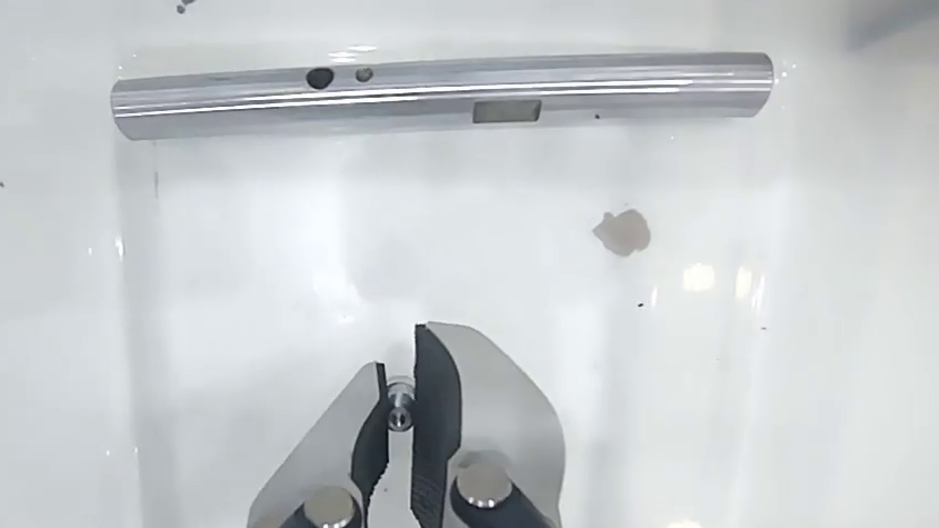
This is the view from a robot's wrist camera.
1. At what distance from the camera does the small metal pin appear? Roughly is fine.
Roughly 12 centimeters from the viewpoint.
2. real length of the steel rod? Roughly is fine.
Probably 17 centimeters.
